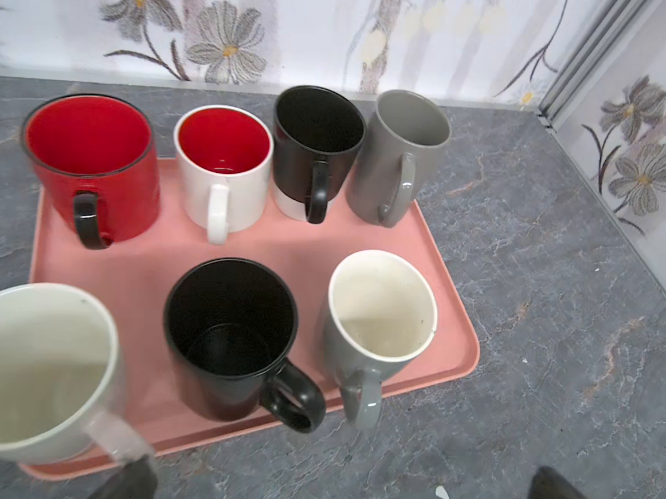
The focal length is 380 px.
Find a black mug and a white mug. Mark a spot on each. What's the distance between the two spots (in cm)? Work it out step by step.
Black mug: pixel (317, 121), depth ≈ 39.3 cm
White mug: pixel (222, 140), depth ≈ 37.4 cm
Offset across the image ≈ 9.5 cm
Depth offset = 39.3 - 37.4 = 1.9 cm
Distance = √(offset across the image² + depth offset²) = √(9.5² + 1.9²) = 9.7 cm
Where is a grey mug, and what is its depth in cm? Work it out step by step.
Position in the image: (398, 161)
Edge pixels: (362, 146), (432, 173)
Apparent size = √((432 - 362)² + (173 - 146)²) = 75 px
Real size ≈ 7.4 cm
Distance = focal length · real size / apparent size = 380 · 7.4 / 75 = 37.5 cm
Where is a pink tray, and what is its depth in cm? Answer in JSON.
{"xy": [130, 273], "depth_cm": 33.7}
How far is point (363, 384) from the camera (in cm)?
24.9
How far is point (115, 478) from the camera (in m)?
0.08
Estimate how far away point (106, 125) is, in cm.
33.1
